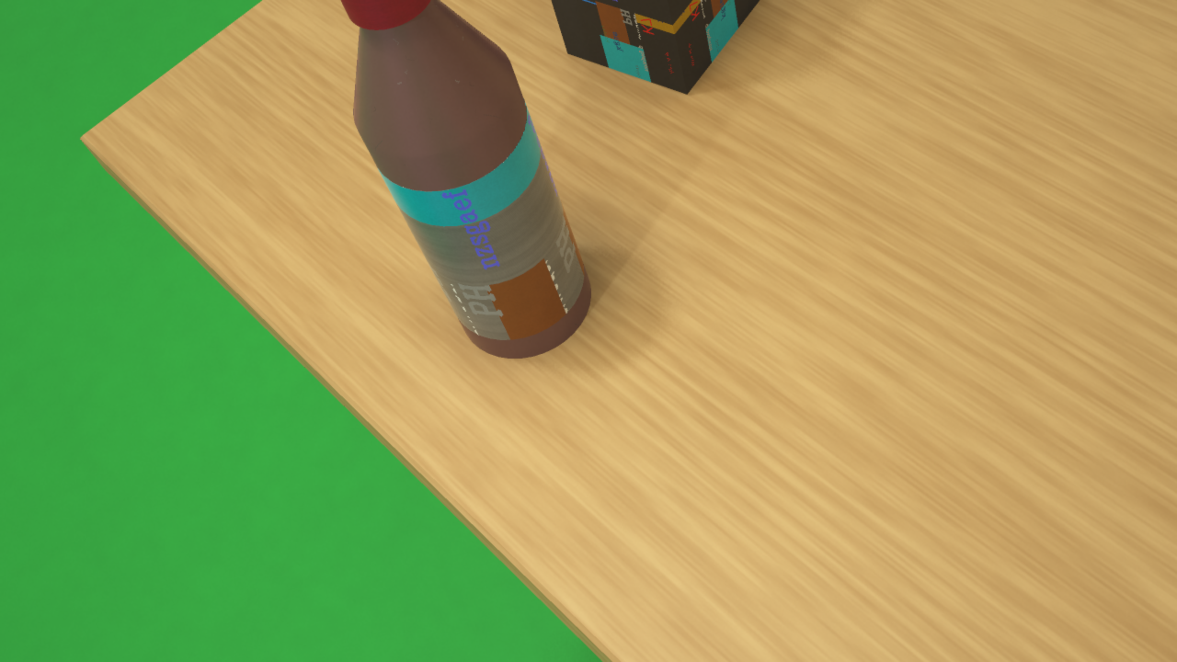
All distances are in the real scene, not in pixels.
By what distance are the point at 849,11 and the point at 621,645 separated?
1.079ft

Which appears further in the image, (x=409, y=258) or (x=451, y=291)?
(x=409, y=258)

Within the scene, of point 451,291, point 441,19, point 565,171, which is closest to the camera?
point 441,19

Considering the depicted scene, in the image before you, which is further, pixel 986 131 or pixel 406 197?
pixel 986 131

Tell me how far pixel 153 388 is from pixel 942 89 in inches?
57.78

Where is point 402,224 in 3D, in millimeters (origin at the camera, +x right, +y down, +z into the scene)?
(-88, -50, 591)

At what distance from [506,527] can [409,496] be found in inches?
44.81

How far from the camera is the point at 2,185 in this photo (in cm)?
210.5

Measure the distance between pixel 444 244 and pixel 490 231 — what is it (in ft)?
0.064

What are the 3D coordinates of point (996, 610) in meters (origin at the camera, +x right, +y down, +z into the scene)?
(0.141, 0.097, 0.434)

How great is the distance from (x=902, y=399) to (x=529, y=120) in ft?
0.588

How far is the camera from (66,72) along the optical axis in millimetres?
2237

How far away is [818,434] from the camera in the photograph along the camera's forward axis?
48.5 cm

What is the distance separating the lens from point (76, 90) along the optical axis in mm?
2202

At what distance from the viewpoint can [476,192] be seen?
447mm

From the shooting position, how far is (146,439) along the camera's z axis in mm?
1744

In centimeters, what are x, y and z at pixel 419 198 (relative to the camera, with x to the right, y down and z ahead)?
(-6.0, -4.8, 44.9)

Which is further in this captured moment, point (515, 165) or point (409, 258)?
point (409, 258)

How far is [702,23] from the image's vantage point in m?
0.582

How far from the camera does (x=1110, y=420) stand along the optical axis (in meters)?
0.463

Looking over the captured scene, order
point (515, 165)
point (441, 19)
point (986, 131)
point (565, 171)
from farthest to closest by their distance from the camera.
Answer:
point (565, 171)
point (986, 131)
point (515, 165)
point (441, 19)

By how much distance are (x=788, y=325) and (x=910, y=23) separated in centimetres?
17.8

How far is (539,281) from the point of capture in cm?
49.8
